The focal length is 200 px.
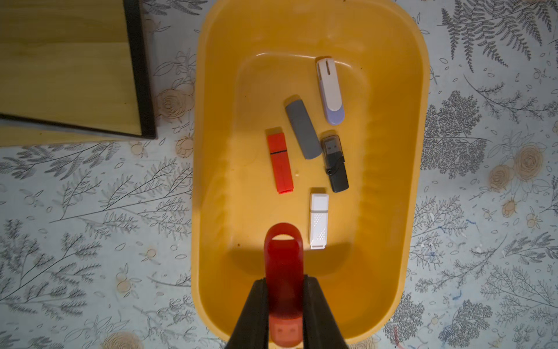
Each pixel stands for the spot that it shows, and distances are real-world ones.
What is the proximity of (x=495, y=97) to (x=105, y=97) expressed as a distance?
390 millimetres

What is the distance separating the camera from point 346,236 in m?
0.213

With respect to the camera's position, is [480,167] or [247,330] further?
[480,167]

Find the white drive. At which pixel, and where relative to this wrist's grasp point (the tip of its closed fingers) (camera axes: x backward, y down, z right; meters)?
(319,220), offset (-0.107, -0.007, 0.038)

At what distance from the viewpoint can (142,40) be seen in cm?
16.8

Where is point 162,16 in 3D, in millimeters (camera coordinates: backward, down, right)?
(-173, -131, -105)

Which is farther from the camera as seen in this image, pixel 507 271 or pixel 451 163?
pixel 507 271

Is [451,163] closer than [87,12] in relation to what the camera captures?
No

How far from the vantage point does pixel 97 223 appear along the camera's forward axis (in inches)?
7.41

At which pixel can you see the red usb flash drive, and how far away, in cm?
(283, 256), 8.2 cm

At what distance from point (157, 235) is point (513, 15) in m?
0.427

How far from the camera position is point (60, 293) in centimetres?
19.1

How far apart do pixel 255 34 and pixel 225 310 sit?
0.211 metres

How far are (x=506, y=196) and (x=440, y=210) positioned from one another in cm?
8.5

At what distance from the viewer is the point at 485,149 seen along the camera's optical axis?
0.727ft

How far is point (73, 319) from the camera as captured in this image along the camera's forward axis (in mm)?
195

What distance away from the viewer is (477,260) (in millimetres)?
237

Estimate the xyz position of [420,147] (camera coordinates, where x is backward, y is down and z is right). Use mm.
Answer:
(-155, -20, 109)

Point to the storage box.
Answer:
[217,121]

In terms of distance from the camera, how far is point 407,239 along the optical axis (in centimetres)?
16.2
